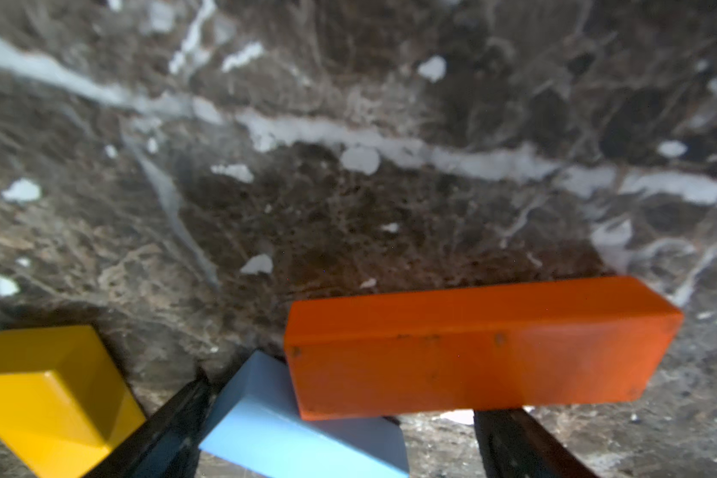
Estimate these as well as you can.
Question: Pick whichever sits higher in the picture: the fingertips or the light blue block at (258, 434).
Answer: The fingertips

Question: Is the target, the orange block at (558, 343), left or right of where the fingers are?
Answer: Right

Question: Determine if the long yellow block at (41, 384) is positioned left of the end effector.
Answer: Yes

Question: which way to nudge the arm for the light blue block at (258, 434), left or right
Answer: Left

